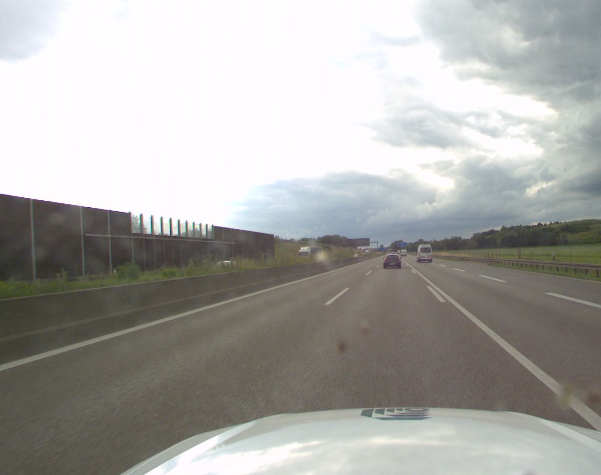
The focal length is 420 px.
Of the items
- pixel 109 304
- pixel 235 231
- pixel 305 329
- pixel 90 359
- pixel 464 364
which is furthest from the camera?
pixel 235 231

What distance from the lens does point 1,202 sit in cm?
3446

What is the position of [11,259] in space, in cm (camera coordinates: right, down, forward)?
(-1985, 165, 3499)

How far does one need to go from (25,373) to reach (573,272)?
947 inches

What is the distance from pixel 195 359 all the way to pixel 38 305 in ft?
12.3

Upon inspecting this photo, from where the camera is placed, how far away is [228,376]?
224 inches

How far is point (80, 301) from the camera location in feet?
32.2

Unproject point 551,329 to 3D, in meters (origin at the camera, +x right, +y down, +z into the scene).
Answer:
(4.84, 1.74, 7.18)

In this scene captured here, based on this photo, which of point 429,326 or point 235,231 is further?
point 235,231

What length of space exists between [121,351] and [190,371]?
90.9 inches

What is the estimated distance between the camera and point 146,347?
8.05 meters

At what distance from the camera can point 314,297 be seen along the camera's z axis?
50.4 ft

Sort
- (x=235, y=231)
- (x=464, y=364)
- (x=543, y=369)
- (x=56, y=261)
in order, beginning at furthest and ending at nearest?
1. (x=235, y=231)
2. (x=56, y=261)
3. (x=464, y=364)
4. (x=543, y=369)

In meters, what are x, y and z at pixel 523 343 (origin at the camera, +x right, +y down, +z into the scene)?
(3.65, 1.72, 6.19)

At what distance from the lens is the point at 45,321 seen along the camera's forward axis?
8.86 m

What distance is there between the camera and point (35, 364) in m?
7.22

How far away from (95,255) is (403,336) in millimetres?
40937

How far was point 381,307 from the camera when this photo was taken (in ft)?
38.1

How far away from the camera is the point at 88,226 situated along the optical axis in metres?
42.4

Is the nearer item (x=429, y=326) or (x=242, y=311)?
(x=429, y=326)

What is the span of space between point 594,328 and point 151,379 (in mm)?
7467

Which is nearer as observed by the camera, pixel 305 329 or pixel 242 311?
pixel 305 329

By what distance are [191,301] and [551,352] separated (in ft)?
36.1
